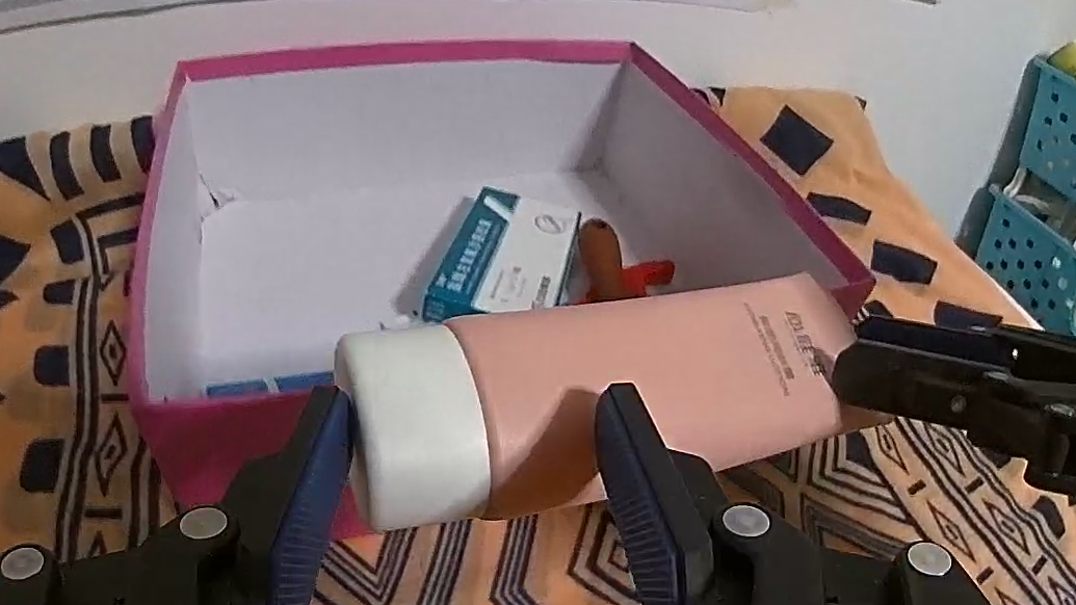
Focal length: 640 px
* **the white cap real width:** 2.3cm
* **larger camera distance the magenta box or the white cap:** the magenta box
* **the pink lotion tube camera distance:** 11.8cm
